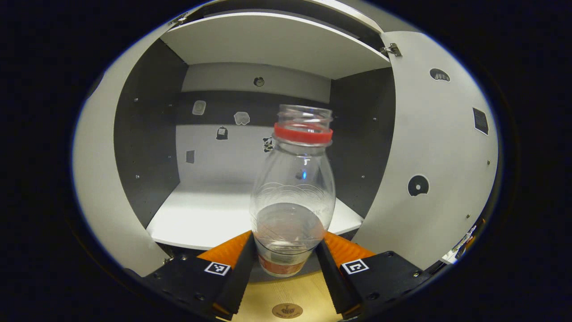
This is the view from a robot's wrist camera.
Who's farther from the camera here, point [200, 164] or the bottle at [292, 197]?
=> Point [200, 164]
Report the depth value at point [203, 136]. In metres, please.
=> 0.368 metres
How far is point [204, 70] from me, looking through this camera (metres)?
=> 0.293 metres
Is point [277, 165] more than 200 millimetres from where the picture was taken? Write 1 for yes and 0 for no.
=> 0
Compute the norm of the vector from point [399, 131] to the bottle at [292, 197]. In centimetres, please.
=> 27.2 centimetres
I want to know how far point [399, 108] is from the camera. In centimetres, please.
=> 20.1 centimetres
